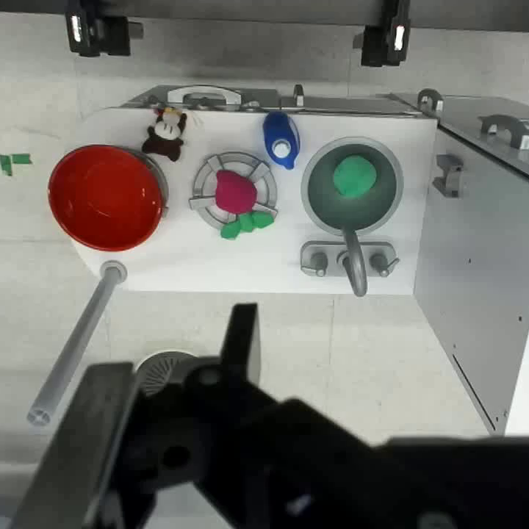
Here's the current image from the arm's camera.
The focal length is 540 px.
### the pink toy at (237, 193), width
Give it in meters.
The pink toy at (237, 193): about 0.060 m.

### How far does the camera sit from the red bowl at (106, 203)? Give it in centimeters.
83.1 cm or so.

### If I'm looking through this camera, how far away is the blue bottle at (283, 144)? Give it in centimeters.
I'd say 76.7 cm.

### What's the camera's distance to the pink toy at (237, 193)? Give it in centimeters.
Around 79.4 cm.

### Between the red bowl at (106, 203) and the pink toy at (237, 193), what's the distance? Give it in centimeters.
Looks like 21.0 cm.

